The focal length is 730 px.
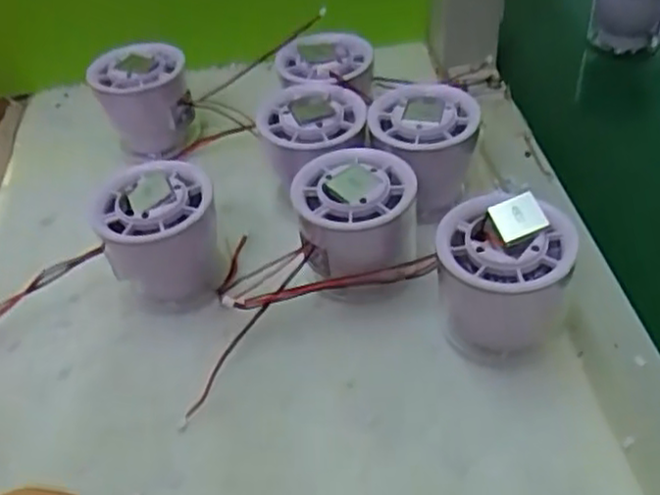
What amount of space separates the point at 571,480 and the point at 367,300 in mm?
124

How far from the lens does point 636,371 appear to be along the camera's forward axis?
0.318 m

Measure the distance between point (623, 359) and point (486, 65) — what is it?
0.244 metres

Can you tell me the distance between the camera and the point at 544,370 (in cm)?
31.2

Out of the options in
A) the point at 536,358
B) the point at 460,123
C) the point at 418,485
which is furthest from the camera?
the point at 460,123

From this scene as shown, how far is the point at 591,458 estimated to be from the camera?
0.283 m

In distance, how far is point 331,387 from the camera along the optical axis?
1.057 ft

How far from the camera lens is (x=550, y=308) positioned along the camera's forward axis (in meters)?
0.328

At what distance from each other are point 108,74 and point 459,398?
283 mm

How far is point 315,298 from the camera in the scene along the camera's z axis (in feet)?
1.167

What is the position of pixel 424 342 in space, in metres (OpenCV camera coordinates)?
(0.043, 0.043, 0.327)

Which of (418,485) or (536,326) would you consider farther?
(536,326)

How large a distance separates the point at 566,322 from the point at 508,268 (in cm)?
5.9

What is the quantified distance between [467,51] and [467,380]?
0.400 m

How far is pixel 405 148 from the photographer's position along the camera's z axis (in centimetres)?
36.2

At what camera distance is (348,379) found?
0.324m

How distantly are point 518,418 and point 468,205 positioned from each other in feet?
0.306

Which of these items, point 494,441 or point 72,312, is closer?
point 494,441

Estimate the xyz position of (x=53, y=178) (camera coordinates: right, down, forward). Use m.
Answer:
(-0.175, -0.044, 0.469)

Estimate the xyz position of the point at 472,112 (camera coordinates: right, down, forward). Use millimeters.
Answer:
(73, -70, 372)

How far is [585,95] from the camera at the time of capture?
1.915 feet

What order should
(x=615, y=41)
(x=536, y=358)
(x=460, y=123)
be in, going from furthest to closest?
1. (x=615, y=41)
2. (x=460, y=123)
3. (x=536, y=358)

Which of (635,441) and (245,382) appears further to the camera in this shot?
(245,382)
